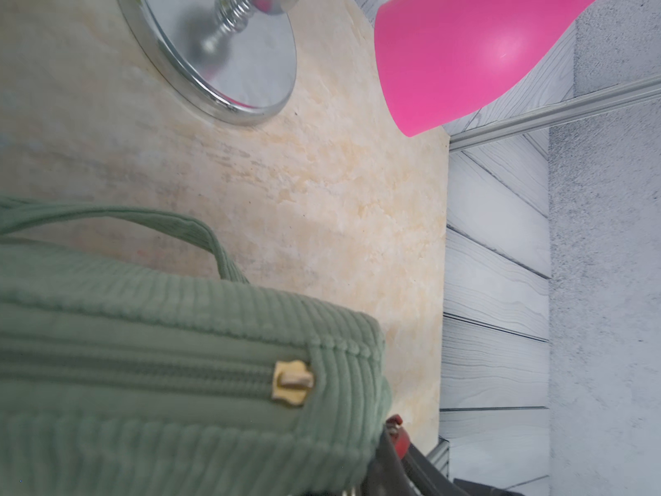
The surface at (x=359, y=192) has a depth from the camera of 40.5cm.
Comparing the surface at (x=127, y=79) with the surface at (x=290, y=164), the object at greater depth is the surface at (x=290, y=164).
In this image, the depth of the surface at (x=400, y=253) is roughly 48.7cm.
